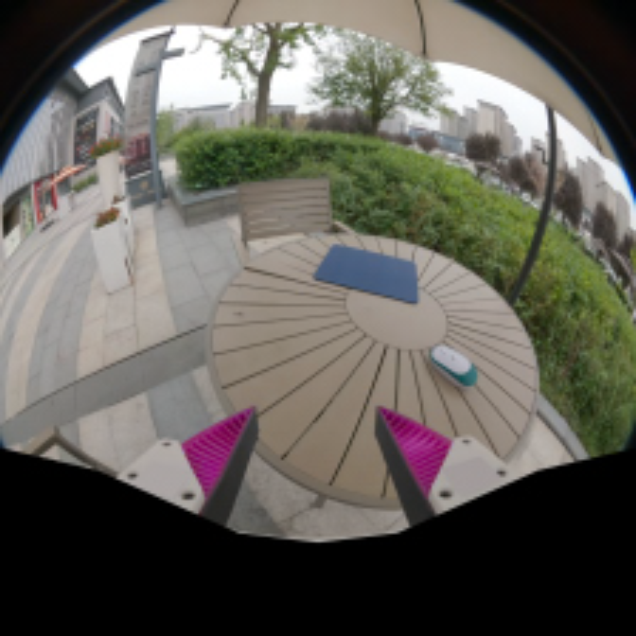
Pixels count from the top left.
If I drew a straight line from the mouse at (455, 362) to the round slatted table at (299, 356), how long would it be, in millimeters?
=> 275 millimeters
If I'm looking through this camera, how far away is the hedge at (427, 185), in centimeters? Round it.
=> 215 centimeters
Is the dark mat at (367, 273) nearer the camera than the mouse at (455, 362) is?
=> No
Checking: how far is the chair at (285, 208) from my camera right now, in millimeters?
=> 1127 millimeters
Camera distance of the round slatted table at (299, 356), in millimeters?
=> 413 millimeters
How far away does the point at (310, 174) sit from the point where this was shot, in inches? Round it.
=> 103 inches
